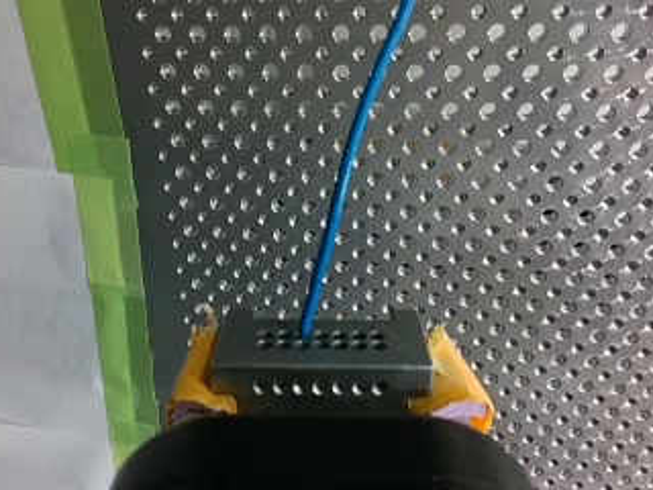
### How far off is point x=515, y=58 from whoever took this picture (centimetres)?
Around 32.7 cm

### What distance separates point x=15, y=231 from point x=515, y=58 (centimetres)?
Around 34.1 cm

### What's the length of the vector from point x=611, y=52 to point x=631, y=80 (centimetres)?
Around 1.9 cm

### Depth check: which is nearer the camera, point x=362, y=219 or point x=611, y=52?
Point x=611, y=52

